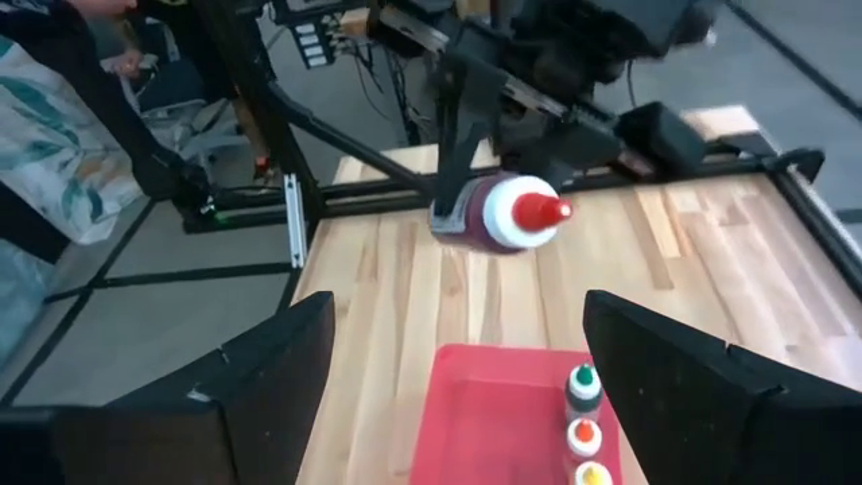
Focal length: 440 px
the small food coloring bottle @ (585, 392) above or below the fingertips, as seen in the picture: below
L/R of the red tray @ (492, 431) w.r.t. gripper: right
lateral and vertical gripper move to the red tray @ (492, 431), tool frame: right 58 mm, down 309 mm
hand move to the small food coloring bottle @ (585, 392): right 131 mm, down 213 mm, forward 226 mm
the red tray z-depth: 479 mm
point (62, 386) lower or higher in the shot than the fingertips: lower
